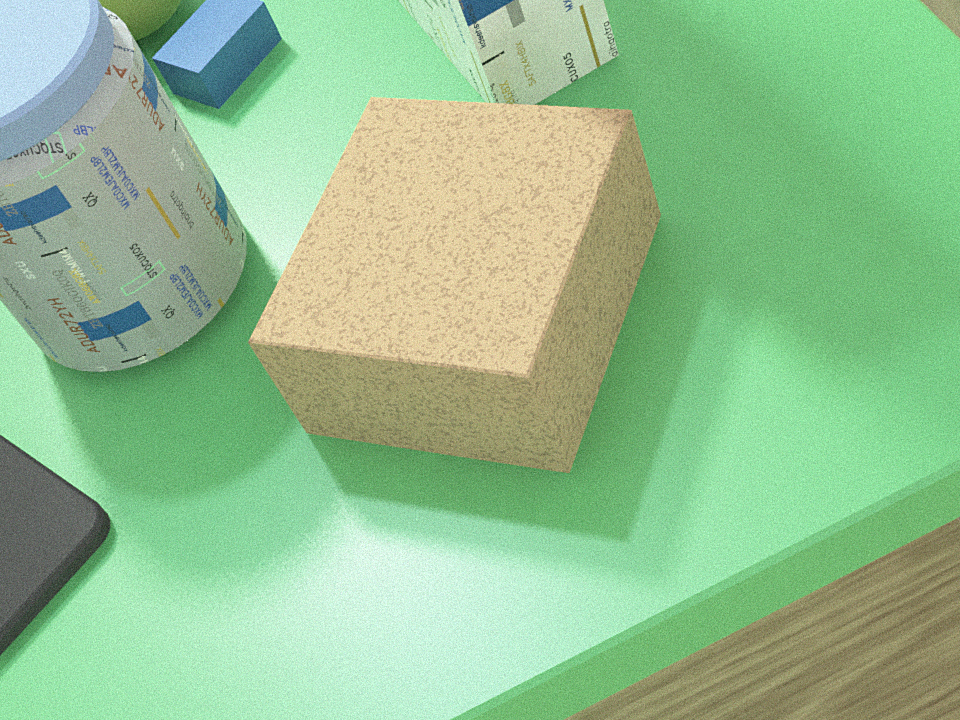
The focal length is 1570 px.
Is the block @ (217, 50) in excess of 30 cm from the lens? (yes/no)
=> yes
How far is the point at (516, 87) away from the box @ (464, 279)? [centimetres] Answer in a sentence.
=> That's roughly 13.3 cm.
what is distance of the box @ (464, 279) to the camera
[centimetres] Tell me briefly.
=> About 48.4 cm from the camera.
Find the depth of the point at (837, 260). [centimetres] Tell me briefly.
=> Depth: 51.6 cm.
Looking at this photo, is the point at (382, 301) or the point at (516, 87) farther from where the picture was taken? Answer in a sentence.
=> The point at (516, 87) is farther.
In this picture, how far from the camera is the point at (270, 280)? [centimetres] Answer in a sentence.
=> I'd estimate 58.3 cm.
how far the point at (270, 280) from the block @ (217, 50)
[centimetres] Tell me briefly.
=> approx 11.6 cm
How far away from the viewer does the point at (825, 710) sit? [centimetres] Answer in a sentence.
=> Its depth is about 128.5 cm.
